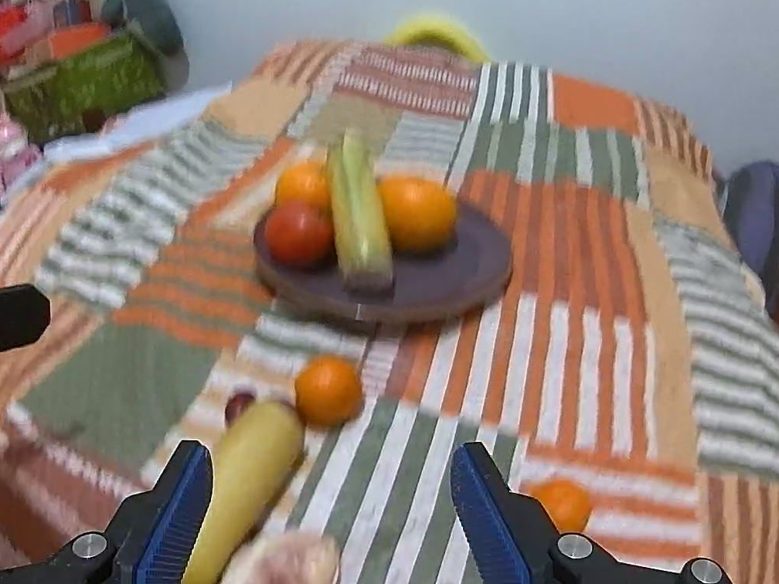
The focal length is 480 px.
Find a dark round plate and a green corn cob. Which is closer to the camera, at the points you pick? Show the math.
Dark round plate: pixel (465, 276), depth ≈ 31.7 cm
Green corn cob: pixel (358, 214), depth ≈ 28.8 cm
Compare the depths: 28.8 < 31.7
Closer: green corn cob
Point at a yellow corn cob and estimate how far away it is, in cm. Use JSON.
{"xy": [246, 487], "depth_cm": 19.7}
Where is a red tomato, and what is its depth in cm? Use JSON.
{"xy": [298, 232], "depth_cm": 29.6}
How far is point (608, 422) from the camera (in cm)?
23.9
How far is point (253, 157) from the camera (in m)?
0.475
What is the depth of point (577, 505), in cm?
18.5
